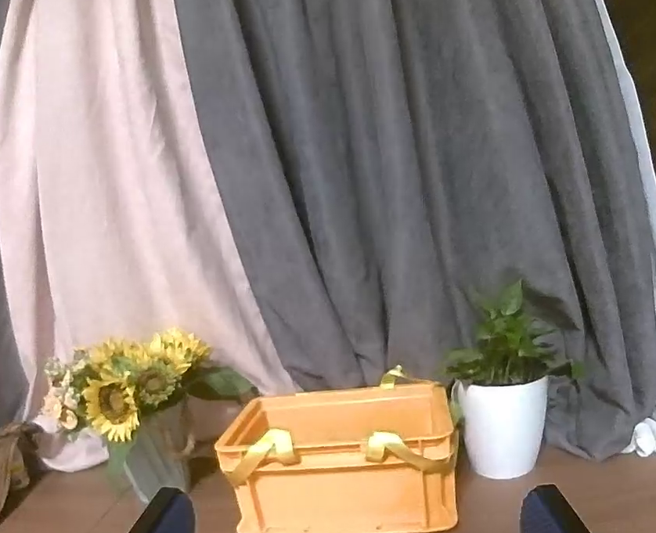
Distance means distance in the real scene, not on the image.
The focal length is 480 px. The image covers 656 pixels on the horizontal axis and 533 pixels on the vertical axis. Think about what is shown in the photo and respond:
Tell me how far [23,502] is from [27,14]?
0.980m

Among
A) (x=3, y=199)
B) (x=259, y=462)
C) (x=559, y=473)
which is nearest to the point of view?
(x=259, y=462)

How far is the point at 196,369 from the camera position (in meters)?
0.784

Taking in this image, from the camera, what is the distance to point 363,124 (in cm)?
77.2

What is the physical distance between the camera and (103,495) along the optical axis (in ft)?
2.361

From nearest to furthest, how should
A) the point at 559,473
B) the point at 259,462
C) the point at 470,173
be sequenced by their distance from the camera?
the point at 259,462
the point at 559,473
the point at 470,173

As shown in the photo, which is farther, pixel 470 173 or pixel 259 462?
pixel 470 173

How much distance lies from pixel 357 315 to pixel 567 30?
0.566m

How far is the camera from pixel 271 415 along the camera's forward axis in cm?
70.9

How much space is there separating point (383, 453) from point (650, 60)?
26.94 inches

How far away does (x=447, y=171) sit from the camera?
2.515ft

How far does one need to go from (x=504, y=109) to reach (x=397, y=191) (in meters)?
0.204

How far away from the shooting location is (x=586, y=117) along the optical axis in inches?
23.14

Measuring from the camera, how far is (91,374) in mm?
633

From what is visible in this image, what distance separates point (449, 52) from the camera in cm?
70.0

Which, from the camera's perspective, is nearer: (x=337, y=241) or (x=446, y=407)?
(x=446, y=407)

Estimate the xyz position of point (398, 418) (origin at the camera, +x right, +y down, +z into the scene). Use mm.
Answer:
(104, 221, 677)

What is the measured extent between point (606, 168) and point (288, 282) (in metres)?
0.515

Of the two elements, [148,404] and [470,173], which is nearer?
[148,404]

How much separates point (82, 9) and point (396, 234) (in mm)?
742

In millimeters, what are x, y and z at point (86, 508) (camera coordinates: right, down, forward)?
(-427, 393, 678)

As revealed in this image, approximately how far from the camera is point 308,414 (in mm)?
699

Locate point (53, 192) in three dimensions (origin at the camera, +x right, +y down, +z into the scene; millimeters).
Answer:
(-499, -156, 778)
